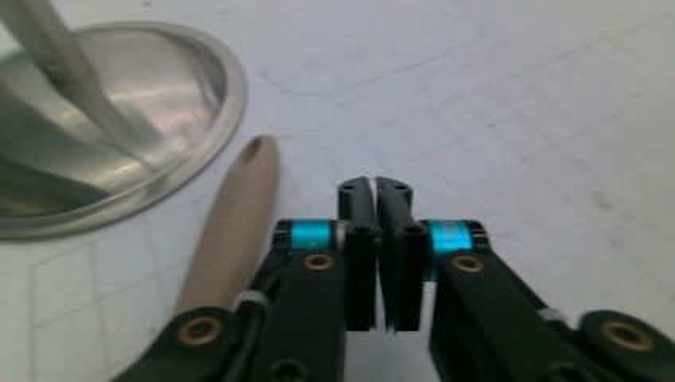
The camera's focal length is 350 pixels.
<question>The beige handle at (231, 231) — depth?
[1] 0.026 meters [2] 0.052 meters [3] 0.013 meters [4] 0.101 meters</question>
<answer>4</answer>
<question>distance from camera to the metal stand at (102, 126)?
[1] 0.075 meters [2] 0.152 meters</question>
<answer>2</answer>
<question>Let me know the depth of the spot at (470, 88).
[1] 0.720 meters [2] 0.456 meters [3] 0.289 meters [4] 0.183 meters</question>
<answer>4</answer>
<question>Range to the spot at (72, 193)?
[1] 0.136 meters [2] 0.218 meters</question>
<answer>1</answer>
<question>Does the spot at (3, 191) lie farther from the camera than the spot at (565, 142)?
[1] Yes [2] No</question>
<answer>2</answer>
<question>the depth at the spot at (145, 166)?
[1] 0.146 meters [2] 0.071 meters</question>
<answer>1</answer>
<question>Using depth, how far is the spot at (565, 142) from the beige handle at (231, 231)?
[1] 0.249 meters [2] 0.155 meters [3] 0.398 meters</question>
<answer>2</answer>
<question>How far away from the viewer does the spot at (569, 193) sit?
[1] 0.145 meters [2] 0.685 meters [3] 0.315 meters</question>
<answer>1</answer>
